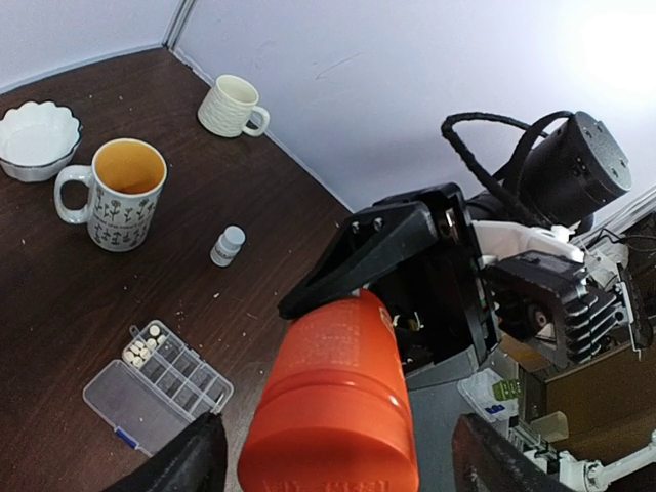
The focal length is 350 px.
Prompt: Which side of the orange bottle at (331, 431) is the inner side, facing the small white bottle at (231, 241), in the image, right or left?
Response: left

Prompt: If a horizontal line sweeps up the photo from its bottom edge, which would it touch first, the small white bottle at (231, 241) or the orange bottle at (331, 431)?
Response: the orange bottle

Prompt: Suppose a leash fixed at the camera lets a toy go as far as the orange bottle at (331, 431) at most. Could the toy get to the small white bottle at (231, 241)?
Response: no

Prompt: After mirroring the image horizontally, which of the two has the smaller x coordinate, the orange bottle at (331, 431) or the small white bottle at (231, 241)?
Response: the orange bottle

